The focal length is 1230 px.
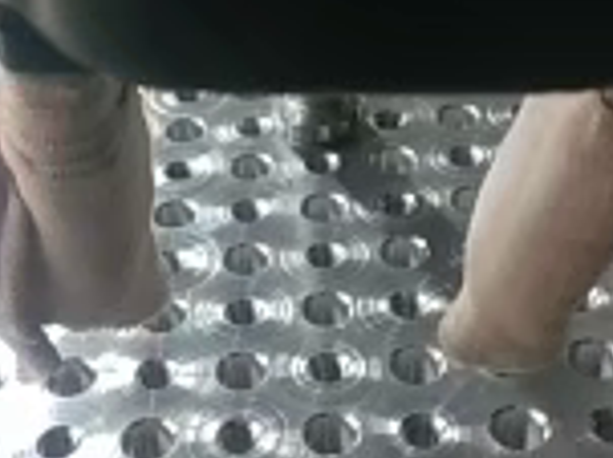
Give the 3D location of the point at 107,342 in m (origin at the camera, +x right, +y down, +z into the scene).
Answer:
(-0.034, 0.019, 0.209)

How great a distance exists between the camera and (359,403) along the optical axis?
19.5 centimetres

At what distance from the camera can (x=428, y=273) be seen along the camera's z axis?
0.218m

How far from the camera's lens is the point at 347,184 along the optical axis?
0.240 meters

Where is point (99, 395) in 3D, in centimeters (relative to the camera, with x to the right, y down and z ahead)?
(-3.4, 2.7, 20.0)

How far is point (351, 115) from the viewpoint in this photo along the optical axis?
0.826 ft

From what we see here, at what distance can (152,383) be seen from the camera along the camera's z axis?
202mm

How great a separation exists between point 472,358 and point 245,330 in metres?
0.039

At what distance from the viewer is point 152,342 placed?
20.9 cm

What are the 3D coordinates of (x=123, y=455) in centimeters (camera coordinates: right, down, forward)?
(-2.8, 3.5, 18.9)

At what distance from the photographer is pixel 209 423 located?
0.636 feet

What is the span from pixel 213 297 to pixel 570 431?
0.065 metres

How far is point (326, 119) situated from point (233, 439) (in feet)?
0.267

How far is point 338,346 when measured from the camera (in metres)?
0.205

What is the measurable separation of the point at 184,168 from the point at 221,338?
0.051 meters

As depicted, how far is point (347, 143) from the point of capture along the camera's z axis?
0.820ft

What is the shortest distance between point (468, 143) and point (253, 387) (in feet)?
0.252
